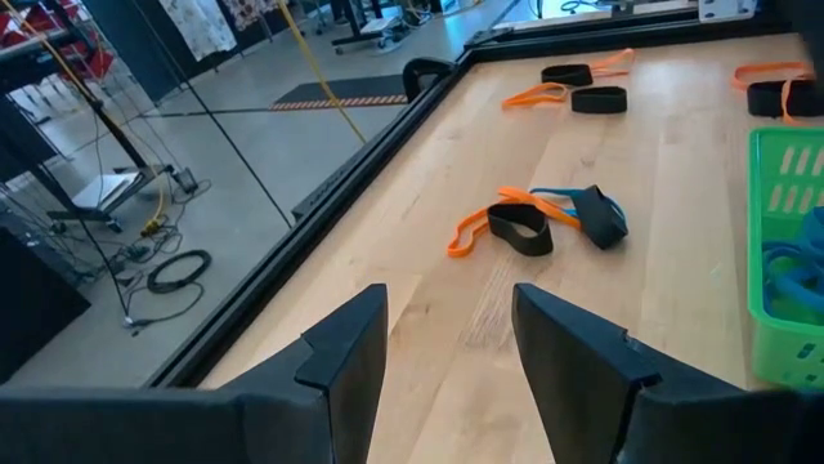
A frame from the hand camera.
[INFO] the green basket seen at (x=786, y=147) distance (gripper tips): 0.253 m.
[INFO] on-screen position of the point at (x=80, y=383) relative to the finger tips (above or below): Below.
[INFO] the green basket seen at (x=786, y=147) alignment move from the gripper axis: Right 0.204 m, up 0.022 m.
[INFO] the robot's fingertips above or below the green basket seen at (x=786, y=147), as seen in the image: Below.
